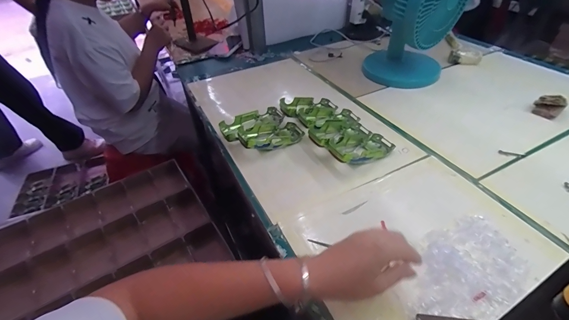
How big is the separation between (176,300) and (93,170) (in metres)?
1.57

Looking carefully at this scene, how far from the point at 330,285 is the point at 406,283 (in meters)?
0.13

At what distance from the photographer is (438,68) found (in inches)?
30.03

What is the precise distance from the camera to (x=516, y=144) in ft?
1.80

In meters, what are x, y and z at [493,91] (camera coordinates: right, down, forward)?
(0.491, -0.160, 0.693)

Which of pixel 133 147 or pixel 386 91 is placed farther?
pixel 133 147

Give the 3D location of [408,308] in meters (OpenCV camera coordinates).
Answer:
(0.145, 0.173, 0.344)

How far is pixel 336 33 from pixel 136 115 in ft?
2.49

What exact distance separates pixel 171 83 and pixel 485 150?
7.167 ft

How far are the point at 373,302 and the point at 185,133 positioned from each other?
2.926 ft

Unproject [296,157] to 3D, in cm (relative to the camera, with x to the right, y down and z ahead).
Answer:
(2.2, -0.4, 55.5)

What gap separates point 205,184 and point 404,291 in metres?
1.07

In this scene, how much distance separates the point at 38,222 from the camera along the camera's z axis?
2.541 feet

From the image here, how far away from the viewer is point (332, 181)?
508 mm

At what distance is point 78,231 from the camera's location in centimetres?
74.0

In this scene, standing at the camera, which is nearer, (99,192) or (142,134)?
(99,192)

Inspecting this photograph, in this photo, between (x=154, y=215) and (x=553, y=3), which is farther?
(x=553, y=3)

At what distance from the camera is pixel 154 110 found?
1047 millimetres

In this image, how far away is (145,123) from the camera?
103.8 centimetres

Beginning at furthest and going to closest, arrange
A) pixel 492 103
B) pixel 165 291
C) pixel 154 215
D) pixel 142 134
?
pixel 142 134 → pixel 154 215 → pixel 492 103 → pixel 165 291

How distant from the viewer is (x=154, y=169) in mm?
902

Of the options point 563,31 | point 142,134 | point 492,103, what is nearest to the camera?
point 492,103

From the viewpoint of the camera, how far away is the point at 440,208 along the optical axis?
1.479 feet
